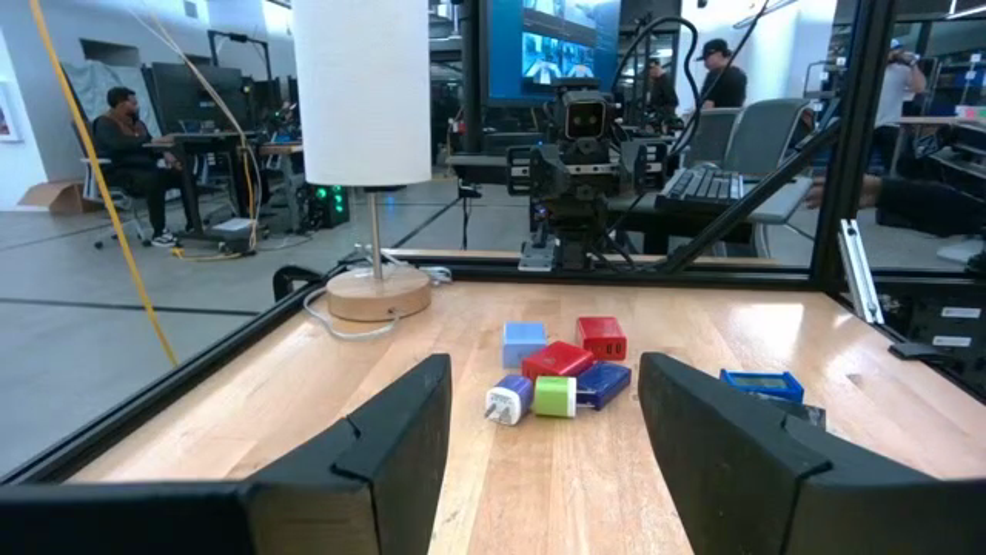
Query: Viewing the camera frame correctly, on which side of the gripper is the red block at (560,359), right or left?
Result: Right
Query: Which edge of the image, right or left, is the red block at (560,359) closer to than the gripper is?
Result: Right
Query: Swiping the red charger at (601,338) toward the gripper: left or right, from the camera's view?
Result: Left
